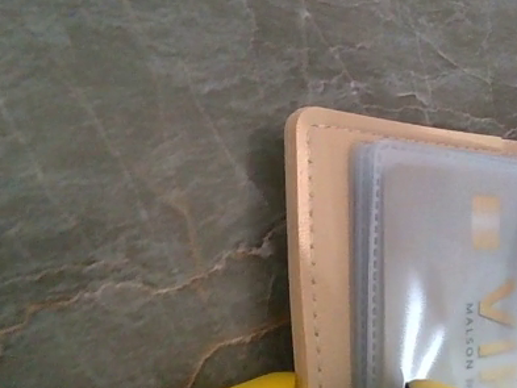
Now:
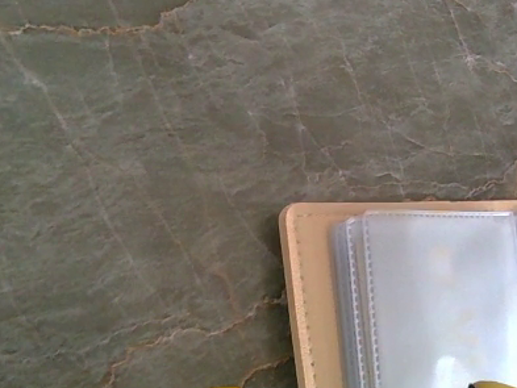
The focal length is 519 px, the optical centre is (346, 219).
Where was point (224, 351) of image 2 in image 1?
[176, 318]
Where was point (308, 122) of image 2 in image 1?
[314, 9]
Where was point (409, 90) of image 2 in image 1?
out of view
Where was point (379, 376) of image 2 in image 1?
[391, 364]
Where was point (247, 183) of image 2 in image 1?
[225, 81]
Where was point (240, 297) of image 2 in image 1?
[204, 242]
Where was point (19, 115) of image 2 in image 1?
out of view
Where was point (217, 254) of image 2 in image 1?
[175, 177]
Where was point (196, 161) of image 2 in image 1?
[151, 37]
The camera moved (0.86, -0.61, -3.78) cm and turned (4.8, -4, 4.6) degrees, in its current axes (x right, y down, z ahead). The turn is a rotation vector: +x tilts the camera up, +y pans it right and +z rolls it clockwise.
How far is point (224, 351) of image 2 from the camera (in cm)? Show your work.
Match in image 1: (176, 318)
Lens distortion: small
Without the rotation = (176, 318) rotated by (-4.8, 4, -4.6) degrees = (222, 373)
Shift in y = 373 − 351 = 22 px
Pixels from centre = 373 − 219 = 154 px
Depth = (focal length × move down − pixels from centre × move ahead) / shift = (519 × (-0.61) − 154 × (-3.78)) / 22 = (-316.59 − (-582.12)) / 22 = 265.53 / 22 = 12.1 cm
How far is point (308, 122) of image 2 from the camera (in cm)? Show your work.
Match in image 1: (314, 9)
Lens distortion: small
Without the rotation = (314, 9) rotated by (-4.8, 4, -4.6) degrees = (336, 60)
Shift in y = 60 − 122 = -62 px
Pixels from centre = 60 − 219 = -159 px
Depth = (focal length × move down − pixels from centre × move ahead) / shift = (519 × (-0.61) − (-159) × (-3.78)) / (-62) = (-316.59 − 601.02) / (-62) = -917.61 / (-62) = 14.8 cm
